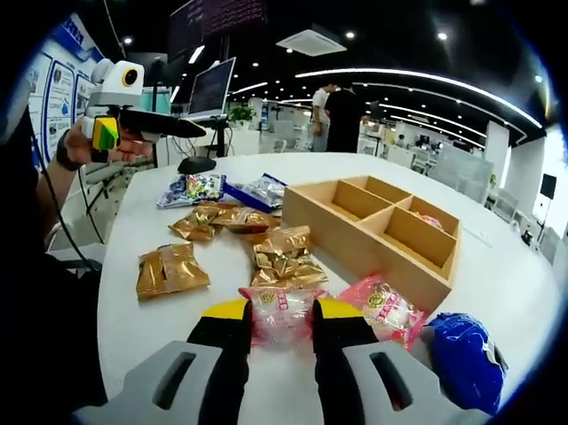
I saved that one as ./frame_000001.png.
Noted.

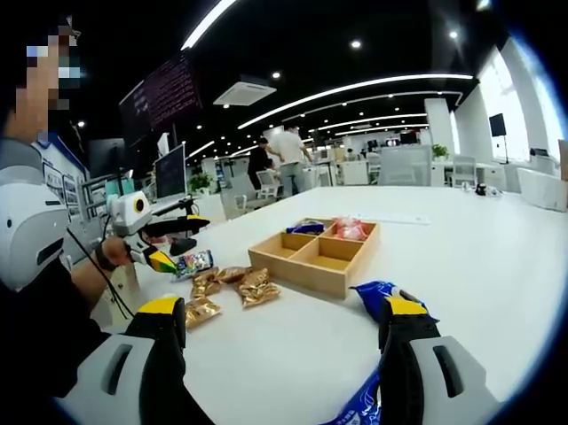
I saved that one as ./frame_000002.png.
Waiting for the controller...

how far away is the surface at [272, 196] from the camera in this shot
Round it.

3.63 m

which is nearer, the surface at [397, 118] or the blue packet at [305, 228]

The blue packet at [305, 228]

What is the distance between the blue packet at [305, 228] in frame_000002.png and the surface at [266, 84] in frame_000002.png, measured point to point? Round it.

3.43 m

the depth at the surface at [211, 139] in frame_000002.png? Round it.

5.13 m

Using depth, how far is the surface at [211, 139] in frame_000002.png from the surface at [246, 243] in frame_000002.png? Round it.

5.63 m

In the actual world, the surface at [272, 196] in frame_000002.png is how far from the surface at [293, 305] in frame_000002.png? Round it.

3.42 m

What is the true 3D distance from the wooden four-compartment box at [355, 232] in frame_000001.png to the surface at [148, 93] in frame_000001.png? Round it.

1.73 m

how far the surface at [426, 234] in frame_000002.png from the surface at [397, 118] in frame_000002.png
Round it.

6.59 m

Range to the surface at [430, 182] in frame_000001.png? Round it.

0.65 m

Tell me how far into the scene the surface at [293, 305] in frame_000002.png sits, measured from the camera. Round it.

0.25 m

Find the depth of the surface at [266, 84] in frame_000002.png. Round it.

2.80 m

